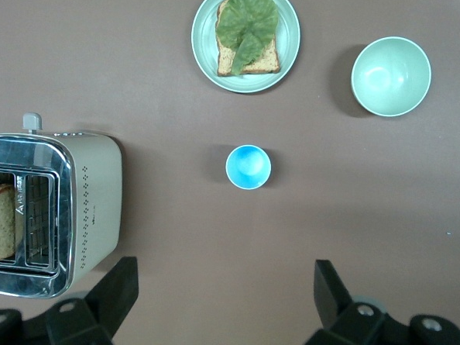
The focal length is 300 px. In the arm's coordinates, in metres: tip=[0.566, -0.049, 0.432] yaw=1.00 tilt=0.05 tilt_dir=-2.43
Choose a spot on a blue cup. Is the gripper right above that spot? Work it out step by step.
Blue cup: at (247, 163)
Where the gripper would land: (250, 178)
Error right in the picture ≈ -0.005 m
Error up in the picture ≈ 0.028 m
Picture right, in the arm's axes = (cos(yaw), sin(yaw)) = (cos(1.00), sin(1.00)) = (0.540, 0.841)
Picture up, in the arm's axes = (-sin(yaw), cos(yaw)) = (-0.841, 0.540)
Move = error right * picture right + error up * picture up = -0.005 * (0.540, 0.841) + 0.028 * (-0.841, 0.540) = (-0.026, 0.011) m
Target = tip + move = (0.566, -0.049) + (-0.026, 0.011) = (0.540, -0.038) m
Length of the move = sqrt((-0.026)^2 + 0.011^2) = 0.028 m
Lined up (within 0.02 m)? 0.028 >= 0.02, so no
